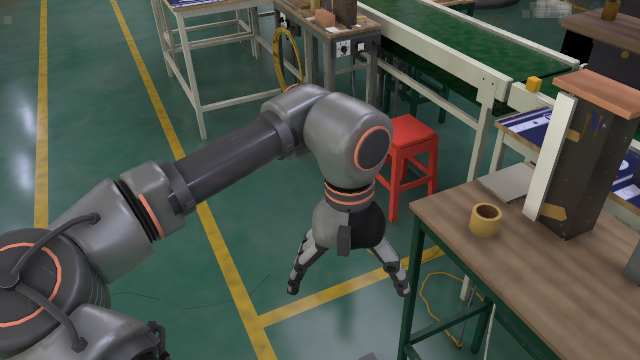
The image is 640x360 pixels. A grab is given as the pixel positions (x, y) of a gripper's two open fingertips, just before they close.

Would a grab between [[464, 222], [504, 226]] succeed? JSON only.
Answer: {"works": true}

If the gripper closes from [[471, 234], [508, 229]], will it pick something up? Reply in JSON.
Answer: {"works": false, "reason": "slips"}

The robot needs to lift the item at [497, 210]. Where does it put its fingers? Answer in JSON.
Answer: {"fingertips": [[466, 217], [503, 226]]}

